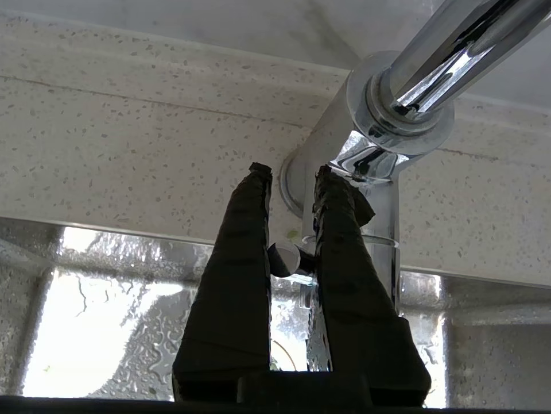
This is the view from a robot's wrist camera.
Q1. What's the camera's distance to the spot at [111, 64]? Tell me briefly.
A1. Somewhere near 0.207 meters.

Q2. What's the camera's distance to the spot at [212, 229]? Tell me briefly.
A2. Somewhere near 0.228 meters.

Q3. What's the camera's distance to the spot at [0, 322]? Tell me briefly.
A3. Somewhere near 0.315 meters.

